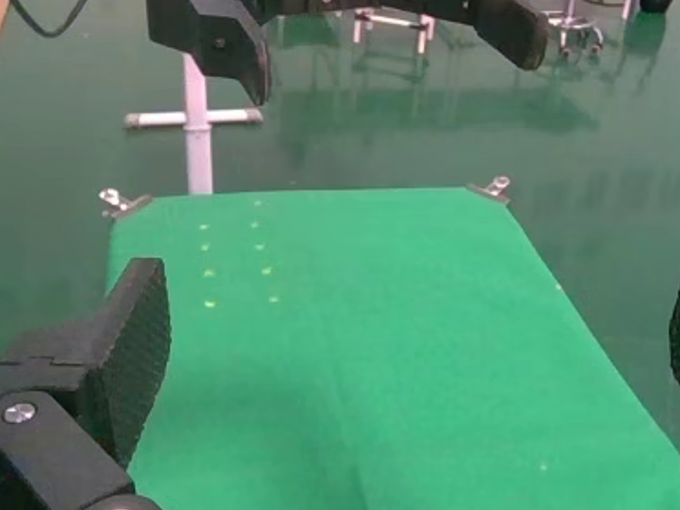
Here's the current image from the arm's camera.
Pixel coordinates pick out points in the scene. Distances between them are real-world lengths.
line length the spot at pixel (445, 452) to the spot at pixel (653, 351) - 1.44 metres
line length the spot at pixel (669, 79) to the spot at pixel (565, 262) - 1.70 metres
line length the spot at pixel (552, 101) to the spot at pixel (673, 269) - 1.27 metres
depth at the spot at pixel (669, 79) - 3.63 metres
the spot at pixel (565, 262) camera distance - 2.42 metres
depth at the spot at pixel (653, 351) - 2.07 metres
